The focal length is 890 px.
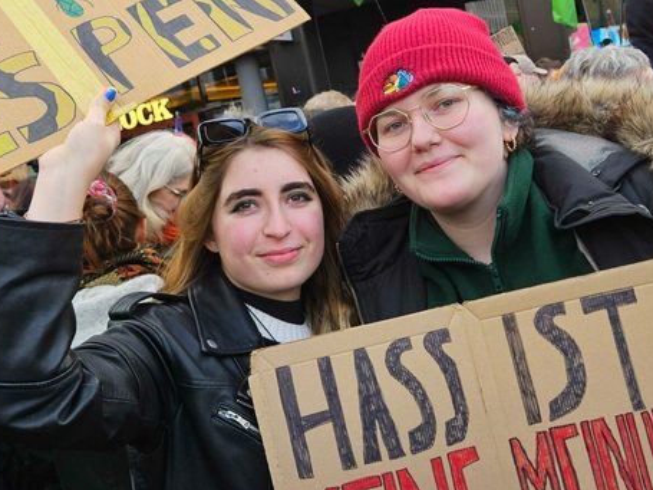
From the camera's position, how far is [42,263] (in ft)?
4.65

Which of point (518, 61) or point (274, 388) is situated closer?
point (274, 388)

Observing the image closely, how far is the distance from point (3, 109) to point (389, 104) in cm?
74

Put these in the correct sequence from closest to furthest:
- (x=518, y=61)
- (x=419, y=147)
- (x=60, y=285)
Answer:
(x=60, y=285)
(x=419, y=147)
(x=518, y=61)

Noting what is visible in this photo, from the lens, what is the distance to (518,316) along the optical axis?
1.51m

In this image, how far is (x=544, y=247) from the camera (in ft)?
5.73

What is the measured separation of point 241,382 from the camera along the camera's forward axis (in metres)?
1.70

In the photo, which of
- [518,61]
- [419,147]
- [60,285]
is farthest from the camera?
[518,61]

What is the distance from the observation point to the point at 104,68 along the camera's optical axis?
176 centimetres

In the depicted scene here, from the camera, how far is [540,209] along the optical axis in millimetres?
1771

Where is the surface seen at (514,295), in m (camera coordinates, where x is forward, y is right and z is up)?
(1.50, 0.32, -0.08)

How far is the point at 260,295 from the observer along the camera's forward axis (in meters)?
1.85

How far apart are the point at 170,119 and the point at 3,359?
1332cm

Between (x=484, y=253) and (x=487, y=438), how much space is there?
0.44 metres

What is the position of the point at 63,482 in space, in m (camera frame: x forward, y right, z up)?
(2.59, -0.76, -0.68)

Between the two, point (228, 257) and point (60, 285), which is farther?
point (228, 257)

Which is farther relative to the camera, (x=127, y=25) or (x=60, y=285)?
(x=127, y=25)

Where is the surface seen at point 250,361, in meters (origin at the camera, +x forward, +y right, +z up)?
(1.63, -0.14, -0.21)

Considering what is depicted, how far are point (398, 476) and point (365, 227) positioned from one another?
0.58m

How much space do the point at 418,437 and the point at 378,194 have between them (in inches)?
25.4

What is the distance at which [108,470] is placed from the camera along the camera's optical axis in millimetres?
2569

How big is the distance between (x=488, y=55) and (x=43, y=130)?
0.88 m

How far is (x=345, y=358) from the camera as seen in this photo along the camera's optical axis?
1519mm
